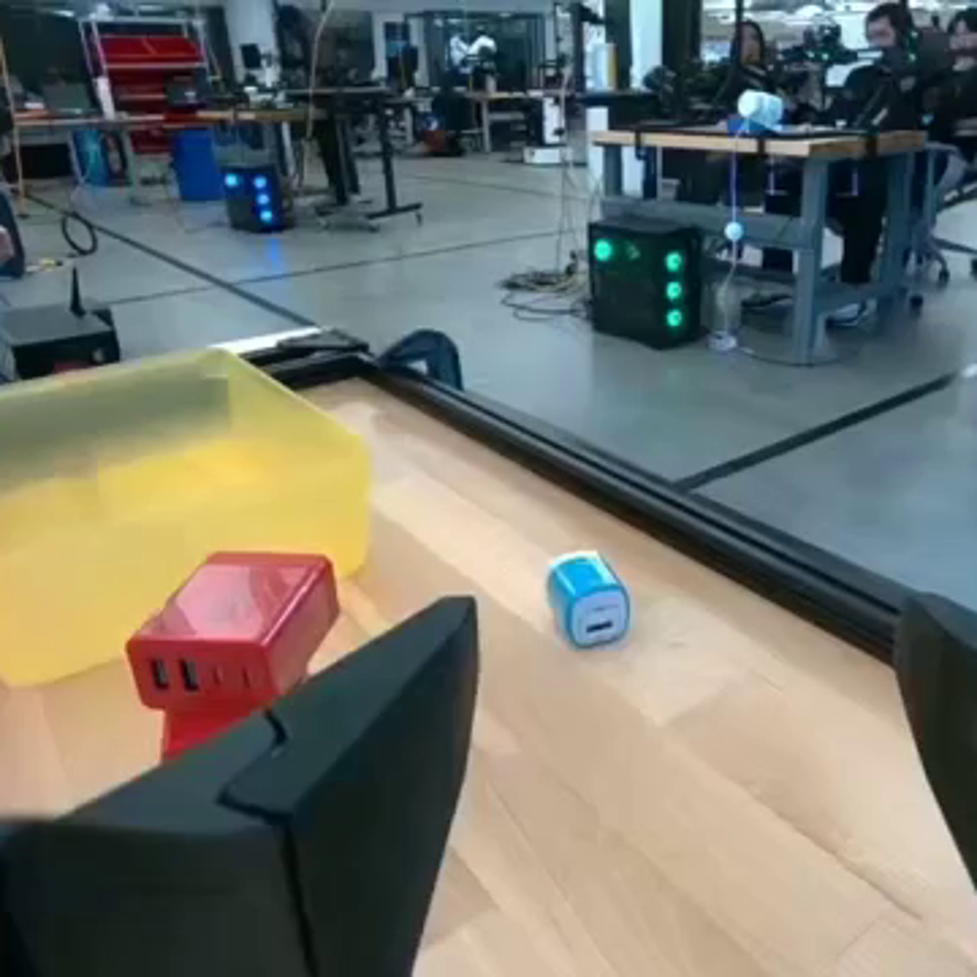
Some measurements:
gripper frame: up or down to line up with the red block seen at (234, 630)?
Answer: down
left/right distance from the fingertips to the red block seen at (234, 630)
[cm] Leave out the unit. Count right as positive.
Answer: -12.7
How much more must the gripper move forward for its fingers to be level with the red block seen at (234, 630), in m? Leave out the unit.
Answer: 0.139
